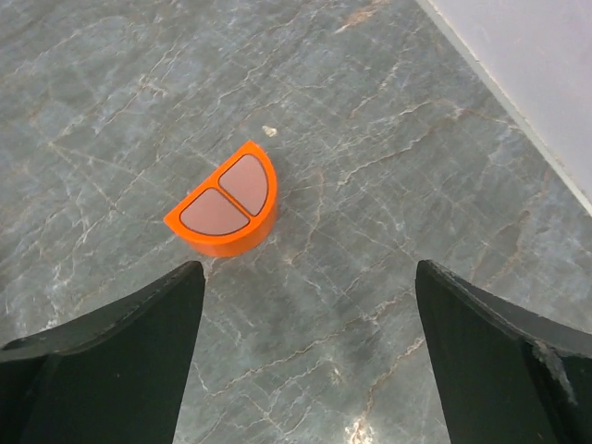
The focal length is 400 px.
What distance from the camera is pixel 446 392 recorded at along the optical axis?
11.4 centimetres

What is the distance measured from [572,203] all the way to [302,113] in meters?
0.183

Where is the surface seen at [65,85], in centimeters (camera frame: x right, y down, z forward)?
(-15.0, -8.9, 26.7)

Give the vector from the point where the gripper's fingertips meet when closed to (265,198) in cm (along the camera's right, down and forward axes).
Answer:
(-2.1, -3.0, 6.0)

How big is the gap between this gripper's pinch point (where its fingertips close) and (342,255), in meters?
0.087

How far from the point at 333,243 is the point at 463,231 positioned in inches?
3.18

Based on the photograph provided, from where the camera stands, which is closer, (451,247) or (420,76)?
(451,247)

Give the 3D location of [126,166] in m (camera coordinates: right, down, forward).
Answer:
(-0.104, -0.034, 0.249)

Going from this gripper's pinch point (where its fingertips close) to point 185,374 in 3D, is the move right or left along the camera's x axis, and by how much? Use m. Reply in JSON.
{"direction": "left", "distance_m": 0.041}

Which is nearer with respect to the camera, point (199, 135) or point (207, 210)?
point (207, 210)

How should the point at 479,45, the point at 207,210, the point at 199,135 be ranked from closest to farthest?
the point at 207,210, the point at 199,135, the point at 479,45

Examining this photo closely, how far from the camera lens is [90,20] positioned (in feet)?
0.928

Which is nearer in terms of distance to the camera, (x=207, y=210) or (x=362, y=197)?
(x=207, y=210)

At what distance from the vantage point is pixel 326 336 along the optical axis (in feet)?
0.720

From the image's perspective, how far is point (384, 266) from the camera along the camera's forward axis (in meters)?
0.232

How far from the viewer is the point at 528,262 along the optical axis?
233 mm

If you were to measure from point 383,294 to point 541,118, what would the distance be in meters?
0.166

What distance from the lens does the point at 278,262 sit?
23.2cm

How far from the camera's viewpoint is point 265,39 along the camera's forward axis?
28.0 cm

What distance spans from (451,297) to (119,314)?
0.280 ft

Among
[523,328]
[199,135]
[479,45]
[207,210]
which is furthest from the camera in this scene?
[479,45]

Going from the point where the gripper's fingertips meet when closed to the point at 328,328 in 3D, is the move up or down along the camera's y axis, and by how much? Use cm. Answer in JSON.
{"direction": "down", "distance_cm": 4.2}

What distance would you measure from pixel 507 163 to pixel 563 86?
0.059 m

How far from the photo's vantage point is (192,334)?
0.136 meters

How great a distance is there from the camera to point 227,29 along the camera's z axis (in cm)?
28.3

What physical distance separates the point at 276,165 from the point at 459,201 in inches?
4.60

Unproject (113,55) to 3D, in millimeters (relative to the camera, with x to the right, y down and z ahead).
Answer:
(-123, -113, 275)
